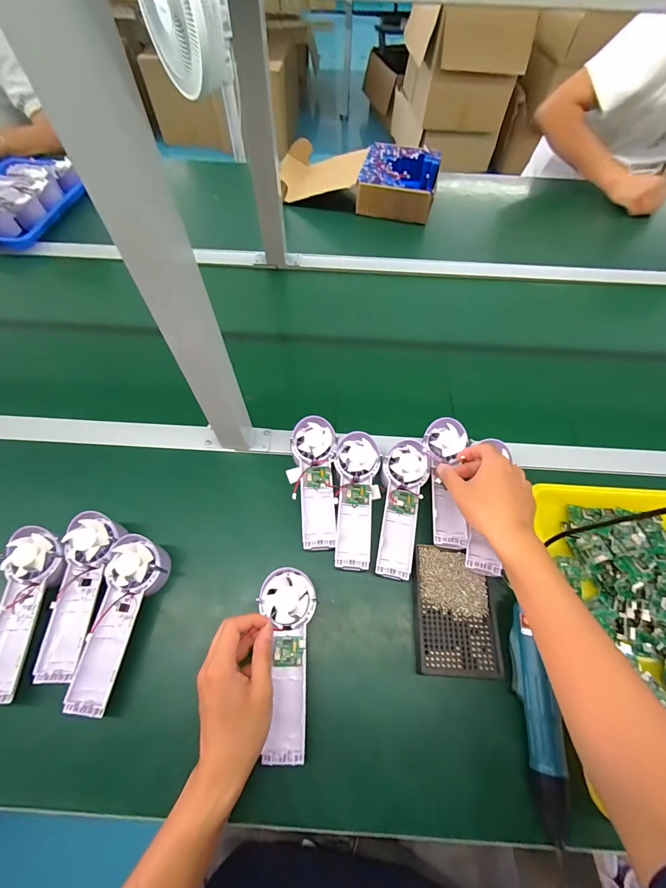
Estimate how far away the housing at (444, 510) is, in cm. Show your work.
Edges: (445, 417), (445, 549)
Actual size ≈ 17.5 cm
Apparent size = 549 - 417 = 132 px
Focal length ≈ 360 px
Depth = focal length · actual size / apparent size = 360 · 17.5 / 132 = 47.7 cm
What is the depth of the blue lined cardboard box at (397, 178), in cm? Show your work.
Edges: (357, 177), (435, 188)
Actual size ≈ 18.2 cm
Apparent size = √((435 - 357)² + (188 - 177)²) = 79 px
Depth = focal length · actual size / apparent size = 360 · 18.2 / 79 = 82.9 cm
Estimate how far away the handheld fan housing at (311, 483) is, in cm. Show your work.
Edges: (315, 416), (312, 551)
Actual size ≈ 18.1 cm
Apparent size = √((315 - 312)² + (551 - 416)²) = 135 px
Depth = focal length · actual size / apparent size = 360 · 18.1 / 135 = 48.3 cm
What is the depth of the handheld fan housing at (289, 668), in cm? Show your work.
Edges: (286, 566), (286, 765)
Actual size ≈ 21.2 cm
Apparent size = 765 - 566 = 199 px
Depth = focal length · actual size / apparent size = 360 · 21.2 / 199 = 38.4 cm
